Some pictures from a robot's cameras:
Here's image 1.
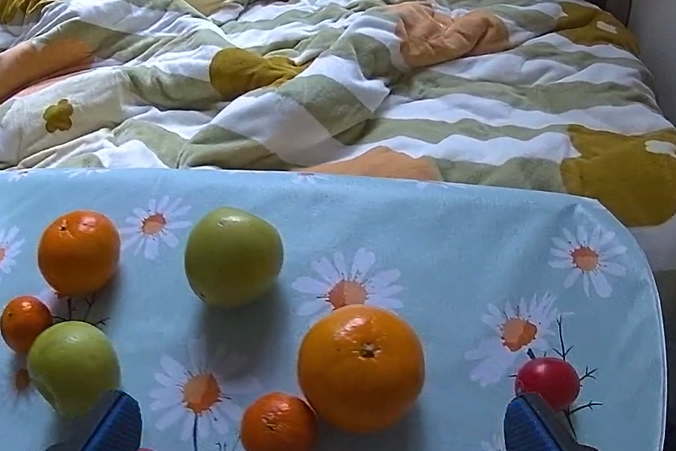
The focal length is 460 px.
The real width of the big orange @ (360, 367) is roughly 0.056 meters.
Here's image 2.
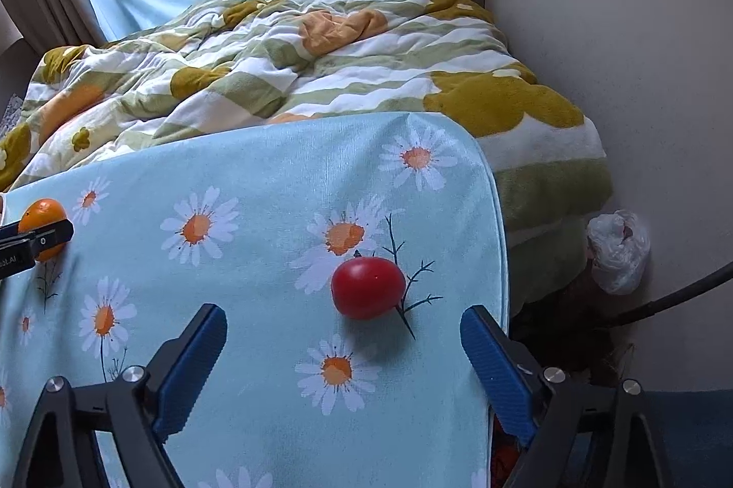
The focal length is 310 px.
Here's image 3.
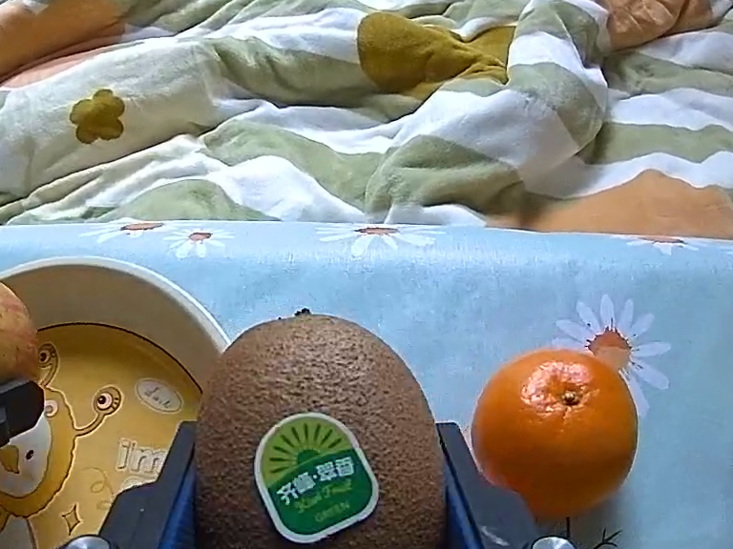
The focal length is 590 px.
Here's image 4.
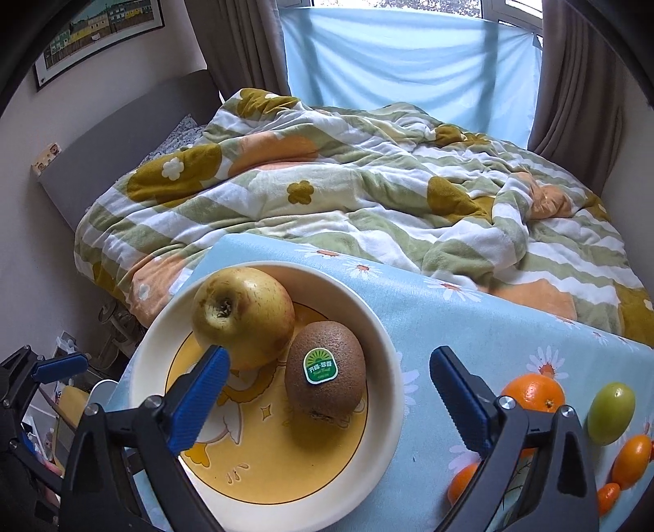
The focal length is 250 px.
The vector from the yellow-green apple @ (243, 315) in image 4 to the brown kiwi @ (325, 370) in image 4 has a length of 0.055 meters.
